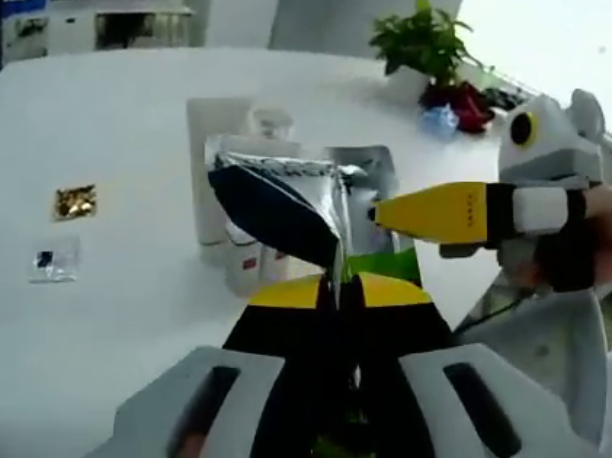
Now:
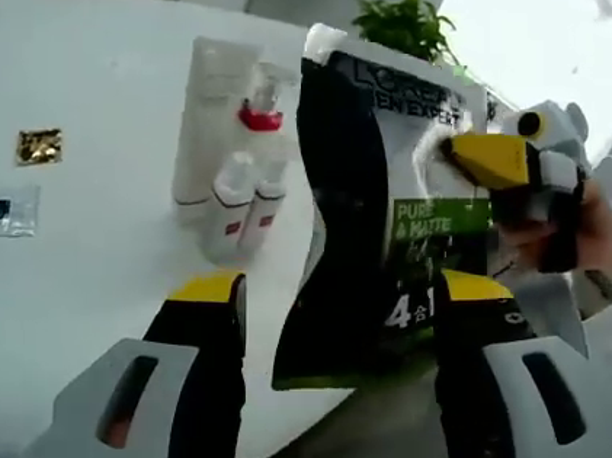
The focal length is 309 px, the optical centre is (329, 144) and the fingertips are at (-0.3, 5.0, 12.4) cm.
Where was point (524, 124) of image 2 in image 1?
[515, 131]
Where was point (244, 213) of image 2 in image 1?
[258, 249]
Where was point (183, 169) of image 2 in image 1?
[200, 215]
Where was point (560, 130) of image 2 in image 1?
[555, 134]
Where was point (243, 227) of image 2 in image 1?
[260, 261]
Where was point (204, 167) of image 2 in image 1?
[216, 212]
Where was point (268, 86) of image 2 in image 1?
[265, 133]
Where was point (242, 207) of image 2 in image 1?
[253, 244]
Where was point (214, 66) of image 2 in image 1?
[209, 120]
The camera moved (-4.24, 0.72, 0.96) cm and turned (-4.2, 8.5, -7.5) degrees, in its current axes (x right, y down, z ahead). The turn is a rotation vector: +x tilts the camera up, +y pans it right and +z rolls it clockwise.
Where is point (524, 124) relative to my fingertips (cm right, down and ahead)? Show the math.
Match in image 1: (515, 131)
Lens distortion: too large to triangulate
Estimated depth: about 22.2 cm
Right of the camera: about 16.3 cm
Down from the camera: about -1.7 cm
From the fingertips = (right, down, depth) - fingertips = (16.3, -1.7, 22.2) - (-0.3, 5.0, 12.4) = (16.6, -6.7, 9.8) cm
Is that point where the fingertips would close? no
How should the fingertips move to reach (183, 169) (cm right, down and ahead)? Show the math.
Match in image 1: (200, 215)
Lens distortion: significant, but it mostly cancels in the depth
With the camera's turn undone = (200, 215) rotated by (4.2, -8.5, 7.5) degrees = (137, 175)
Parallax in x = 137 - 183 = -46 px
Pixels from centre = 137 - 329 = -192 px
Depth = (focal length * move right - pixels from centre * move ahead) / parallax = (309 * (-4.24) - (-192) * 0.96) / (-46) = (-1310.16 - (-184.32)) / (-46) = -1125.84 / (-46) = 24.5 cm
Right of the camera: about -12.6 cm
Down from the camera: about 2.1 cm
From the fingertips = (right, down, depth) - fingertips = (-12.6, 2.1, 24.5) - (-0.3, 5.0, 12.4) = (-12.3, -2.9, 12.1) cm
Is that point where the fingertips would close? no
